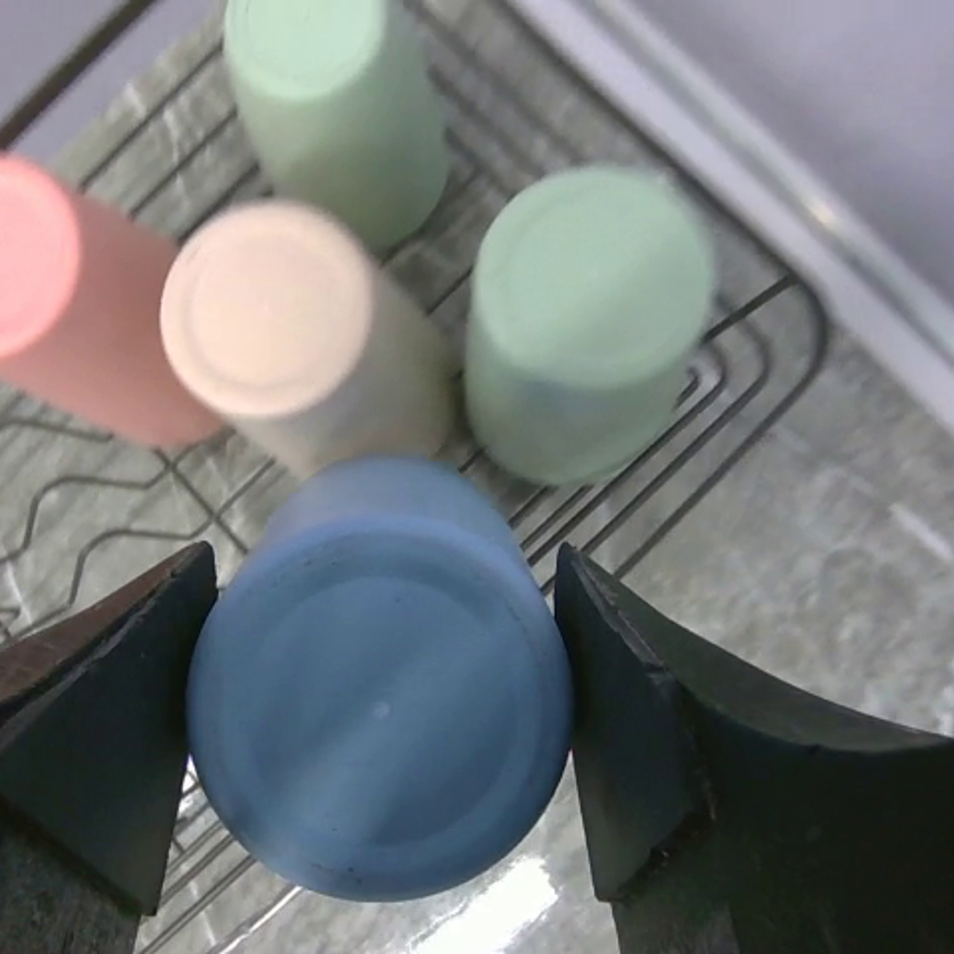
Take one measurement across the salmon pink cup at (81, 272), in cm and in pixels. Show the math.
True size ≈ 6.3 cm
Edges: (27, 391), (111, 209)
Apparent size = √((111 − 27)² + (391 − 209)²) = 200 px
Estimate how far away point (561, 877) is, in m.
0.338
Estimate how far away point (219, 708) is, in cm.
11.6
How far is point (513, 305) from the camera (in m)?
0.201
